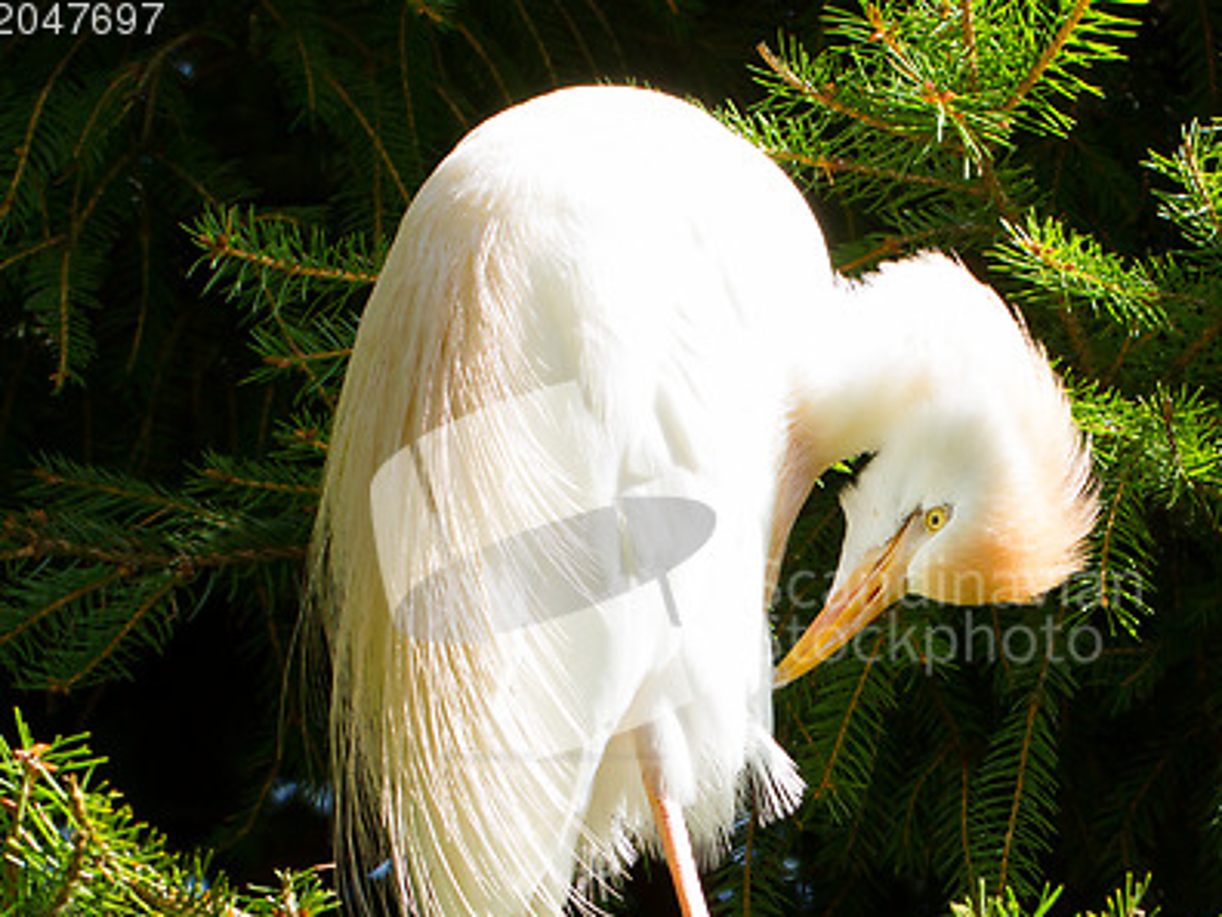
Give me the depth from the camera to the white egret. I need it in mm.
746 millimetres
